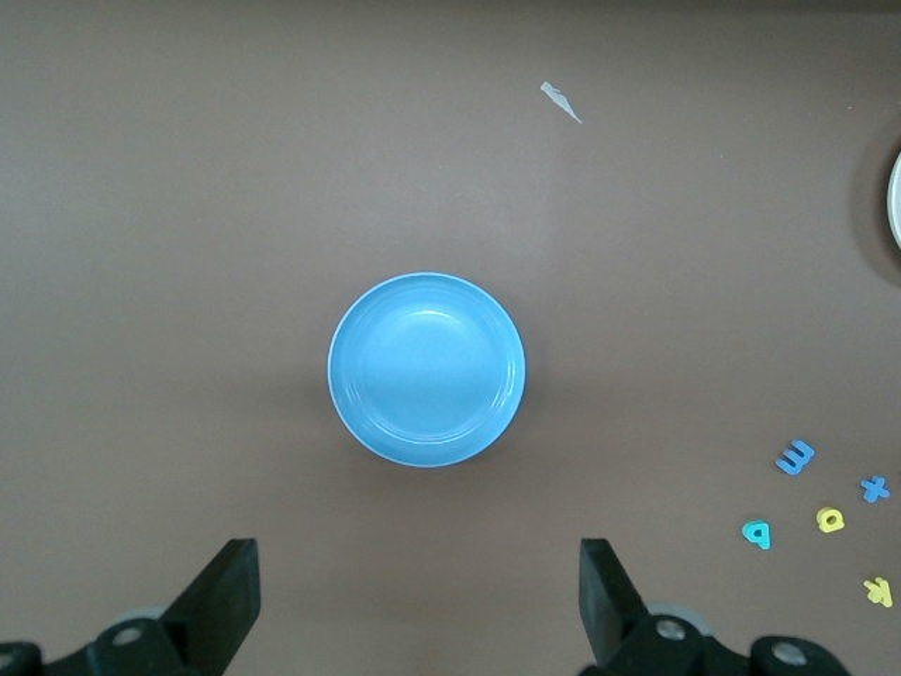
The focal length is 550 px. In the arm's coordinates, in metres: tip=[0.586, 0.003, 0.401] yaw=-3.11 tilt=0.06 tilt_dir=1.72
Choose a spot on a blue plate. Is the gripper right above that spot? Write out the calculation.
Blue plate: at (427, 359)
Going straight down, the gripper lands at: (442, 348)
Offset right in the image ~ -0.015 m
Offset up in the image ~ -0.012 m
Image right, in the arm's axes = (cos(yaw), sin(yaw)) = (cos(-3.11), sin(-3.11)) = (-1.000, -0.032)
Image up, in the arm's axes = (-sin(yaw), cos(yaw)) = (0.032, -1.000)
Move = offset right * image right + offset up * image up = -0.015 * (-1.000, -0.032) + (-0.012) * (0.032, -1.000) = (0.015, 0.012) m
Target = tip + move = (0.586, 0.003) + (0.015, 0.012) = (0.601, 0.015) m
Length of the move = sqrt(0.015**2 + 0.012**2) = 0.019 m
Lined up (within 0.02 m)? 0.019 < 0.02, so yes
